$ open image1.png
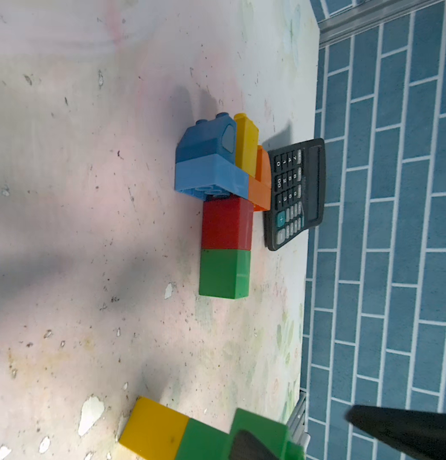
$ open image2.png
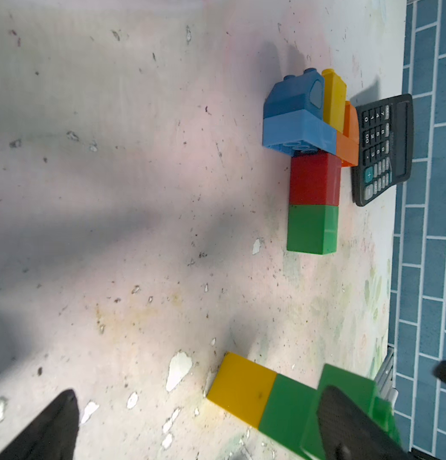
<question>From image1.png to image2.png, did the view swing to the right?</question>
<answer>No</answer>
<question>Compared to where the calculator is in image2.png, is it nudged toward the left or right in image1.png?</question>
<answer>Left</answer>
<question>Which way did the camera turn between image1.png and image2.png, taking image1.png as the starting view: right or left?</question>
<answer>Left</answer>
